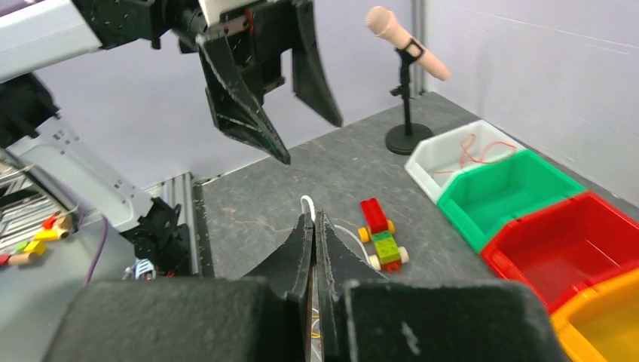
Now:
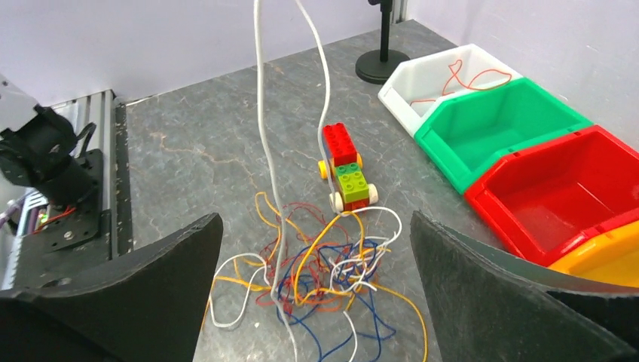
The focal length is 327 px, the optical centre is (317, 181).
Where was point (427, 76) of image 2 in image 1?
[445, 149]
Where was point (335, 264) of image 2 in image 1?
hidden
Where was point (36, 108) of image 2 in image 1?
[152, 199]
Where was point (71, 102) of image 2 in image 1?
[161, 185]
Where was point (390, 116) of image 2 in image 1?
[417, 184]
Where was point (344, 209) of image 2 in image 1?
[381, 269]
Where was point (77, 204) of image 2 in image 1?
[176, 270]
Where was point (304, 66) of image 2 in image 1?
[341, 142]
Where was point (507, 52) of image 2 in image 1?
[516, 120]
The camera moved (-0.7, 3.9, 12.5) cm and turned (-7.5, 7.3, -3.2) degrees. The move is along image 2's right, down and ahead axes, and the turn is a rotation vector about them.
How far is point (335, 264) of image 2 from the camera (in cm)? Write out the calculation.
Match in image 1: hidden, so can't triangulate
Estimated depth ≈ 39.8 cm
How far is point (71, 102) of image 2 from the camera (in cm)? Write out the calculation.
Match in image 1: (161, 185)
Lens distortion: small
Without the rotation = (161, 185) rotated by (7.5, -7.3, 3.2) degrees = (106, 130)
Shift in x = 106 - 71 = 35 px
Pixels from centre = 106 - 317 = -211 px
Depth = (focal length · move right - pixels from centre · move ahead) / shift = (327 · (-0.7) - (-211) · 12.5) / 35 = (-228.9 - (-2637.5)) / 35 = 2408.6 / 35 = 68.8 cm
